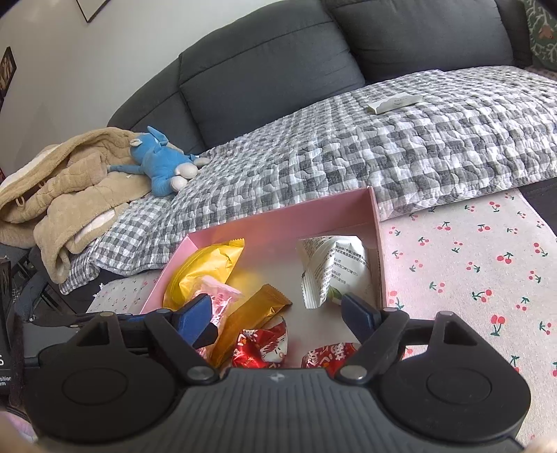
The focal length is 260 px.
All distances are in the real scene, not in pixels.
| dist point (442, 128) to point (125, 140) | 1035 mm |
| farther one between point (71, 142) and point (210, 287) | point (71, 142) |
| estimated depth of point (345, 198) | 257 mm |
| camera-to-point (407, 168) distance | 252 mm |
| farther from camera (point (237, 321) vs point (125, 140)) | point (125, 140) |
